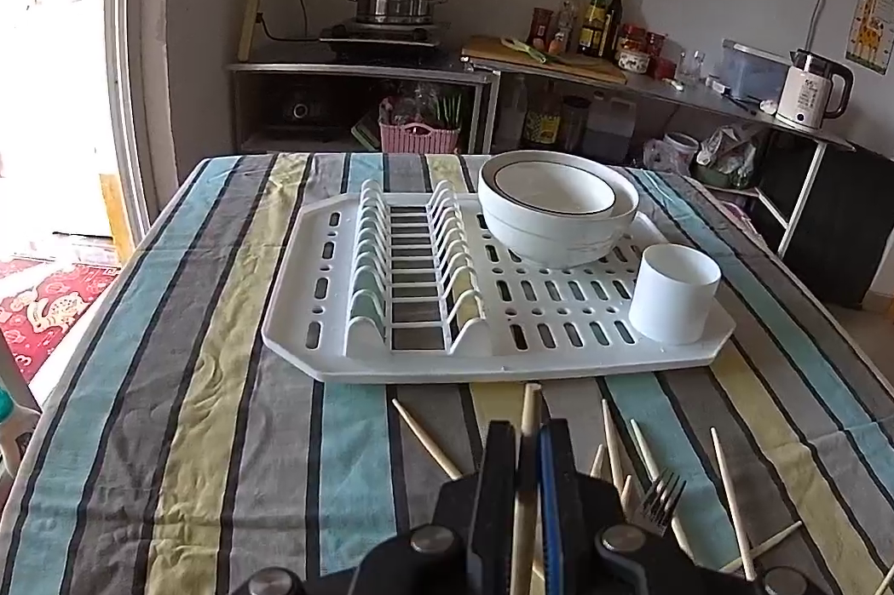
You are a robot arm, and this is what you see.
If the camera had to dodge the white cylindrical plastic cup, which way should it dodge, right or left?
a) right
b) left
b)
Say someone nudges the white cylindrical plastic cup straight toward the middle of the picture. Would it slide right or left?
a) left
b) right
a)
